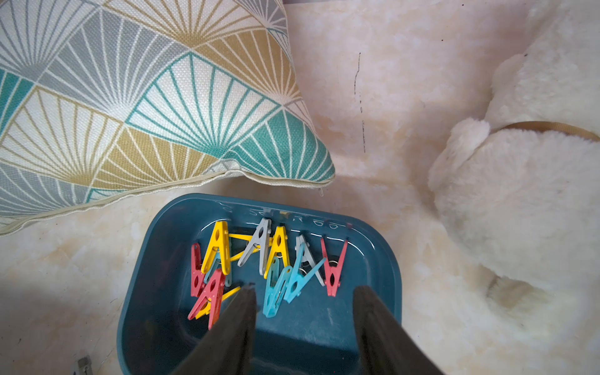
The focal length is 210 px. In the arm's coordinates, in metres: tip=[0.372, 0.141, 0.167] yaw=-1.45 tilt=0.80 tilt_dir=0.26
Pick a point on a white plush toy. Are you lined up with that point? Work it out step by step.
White plush toy: pixel (519, 194)
Where the gripper would land if lowered vertically: (322, 279)
Offset right in the image ≈ 0.142 m
Offset up in the image ≈ 0.059 m
Image right, in the arm's axes = (cos(yaw), sin(yaw)) = (cos(-1.45), sin(-1.45)) = (0.121, -0.993)
Image up, in the arm's axes = (-sin(yaw), cos(yaw)) = (0.993, 0.121)
Move = offset right × image right + offset up × image up = 0.142 × (0.121, -0.993) + 0.059 × (0.993, 0.121) = (0.076, -0.134) m
Goal = tip + move = (0.372, 0.141) + (0.076, -0.134) = (0.448, 0.007) m
Distance to move = √(0.076² + (-0.134)²) = 0.154 m
Lined up (within 0.02 m)? 0.154 ≥ 0.02, so no
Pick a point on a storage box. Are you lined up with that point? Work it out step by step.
Storage box: pixel (143, 259)
Where the gripper would land if lowered vertically: (322, 279)
Offset right in the image ≈ -0.174 m
Offset up in the image ≈ 0.017 m
Image right, in the arm's axes = (cos(yaw), sin(yaw)) = (cos(-1.45), sin(-1.45)) = (0.121, -0.993)
Image up, in the arm's axes = (-sin(yaw), cos(yaw)) = (0.993, 0.121)
Move = offset right × image right + offset up × image up = -0.174 × (0.121, -0.993) + 0.017 × (0.993, 0.121) = (-0.004, 0.175) m
Goal = tip + move = (0.372, 0.141) + (-0.004, 0.175) = (0.368, 0.316) m
Distance to move = √((-0.004)² + 0.175²) = 0.175 m
Lined up (within 0.02 m)? 0.175 ≥ 0.02, so no
